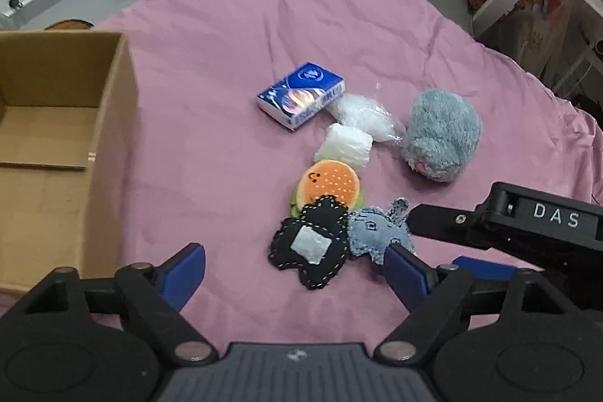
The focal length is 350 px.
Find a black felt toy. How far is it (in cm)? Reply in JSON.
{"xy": [309, 249], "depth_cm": 24.4}
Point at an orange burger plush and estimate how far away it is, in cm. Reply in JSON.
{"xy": [329, 181], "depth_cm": 27.4}
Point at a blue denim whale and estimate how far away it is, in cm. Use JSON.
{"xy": [374, 233], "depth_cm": 26.0}
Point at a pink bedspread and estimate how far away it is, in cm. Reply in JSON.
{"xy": [215, 86], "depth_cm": 34.2}
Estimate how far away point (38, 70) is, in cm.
23.3
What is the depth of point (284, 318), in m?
0.234
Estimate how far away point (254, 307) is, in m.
0.235
